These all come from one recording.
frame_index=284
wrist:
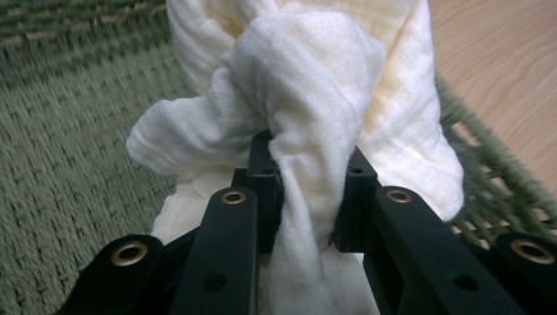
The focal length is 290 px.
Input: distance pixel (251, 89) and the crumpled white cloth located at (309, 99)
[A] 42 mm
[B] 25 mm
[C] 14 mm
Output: [B] 25 mm
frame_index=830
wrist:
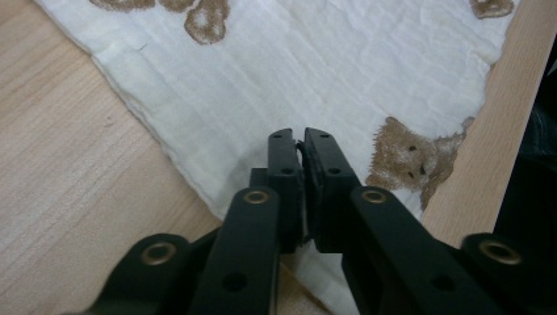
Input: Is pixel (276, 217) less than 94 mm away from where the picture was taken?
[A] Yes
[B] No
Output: [A] Yes
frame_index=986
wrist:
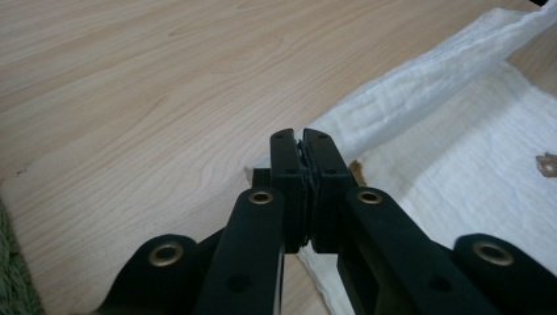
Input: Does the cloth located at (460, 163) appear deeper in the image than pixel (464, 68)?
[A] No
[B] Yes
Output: [B] Yes
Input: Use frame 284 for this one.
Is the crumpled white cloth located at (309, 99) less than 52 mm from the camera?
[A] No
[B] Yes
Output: [A] No
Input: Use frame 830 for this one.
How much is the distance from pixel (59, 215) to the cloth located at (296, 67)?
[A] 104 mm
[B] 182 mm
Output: [A] 104 mm
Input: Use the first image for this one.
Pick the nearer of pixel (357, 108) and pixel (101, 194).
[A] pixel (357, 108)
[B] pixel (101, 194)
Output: [A] pixel (357, 108)
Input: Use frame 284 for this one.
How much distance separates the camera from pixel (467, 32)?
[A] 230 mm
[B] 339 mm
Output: [B] 339 mm
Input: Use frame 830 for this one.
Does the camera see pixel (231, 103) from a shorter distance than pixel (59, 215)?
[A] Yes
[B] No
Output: [B] No
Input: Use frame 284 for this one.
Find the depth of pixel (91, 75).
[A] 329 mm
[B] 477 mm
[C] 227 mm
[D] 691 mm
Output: [C] 227 mm
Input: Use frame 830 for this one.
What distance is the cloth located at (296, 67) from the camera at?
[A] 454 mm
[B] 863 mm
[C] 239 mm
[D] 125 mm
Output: [D] 125 mm
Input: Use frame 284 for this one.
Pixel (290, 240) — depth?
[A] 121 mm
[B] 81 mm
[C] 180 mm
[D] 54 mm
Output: [B] 81 mm
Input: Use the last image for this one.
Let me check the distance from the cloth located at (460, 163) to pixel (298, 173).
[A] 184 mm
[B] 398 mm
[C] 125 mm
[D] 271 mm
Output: [A] 184 mm
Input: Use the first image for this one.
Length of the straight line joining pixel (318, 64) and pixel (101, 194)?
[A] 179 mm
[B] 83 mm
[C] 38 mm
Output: [A] 179 mm
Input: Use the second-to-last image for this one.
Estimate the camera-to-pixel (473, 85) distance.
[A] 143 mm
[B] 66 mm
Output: [A] 143 mm
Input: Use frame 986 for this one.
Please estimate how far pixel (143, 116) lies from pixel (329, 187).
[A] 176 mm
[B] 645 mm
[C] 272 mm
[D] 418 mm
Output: [A] 176 mm
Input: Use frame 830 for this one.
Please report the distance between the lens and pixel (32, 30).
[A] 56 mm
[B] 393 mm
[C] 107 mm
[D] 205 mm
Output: [C] 107 mm
